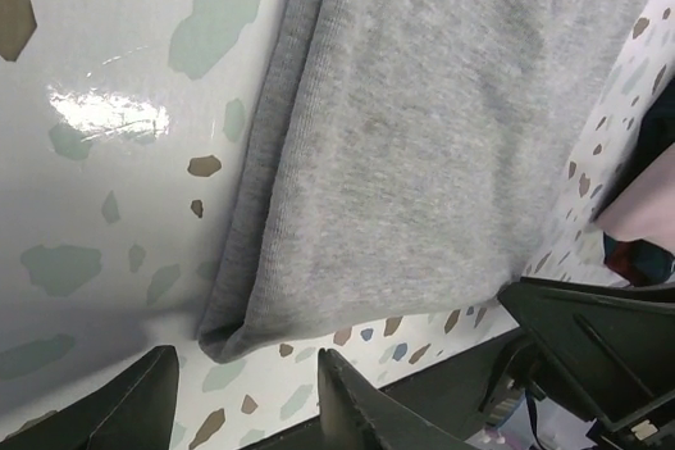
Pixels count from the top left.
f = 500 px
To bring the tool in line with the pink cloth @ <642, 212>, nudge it right.
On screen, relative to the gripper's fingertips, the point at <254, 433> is lower.
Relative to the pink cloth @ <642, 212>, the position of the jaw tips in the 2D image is lower.
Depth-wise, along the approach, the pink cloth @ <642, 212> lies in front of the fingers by 19.4 cm.
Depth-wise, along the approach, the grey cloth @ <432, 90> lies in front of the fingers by 7.3 cm.
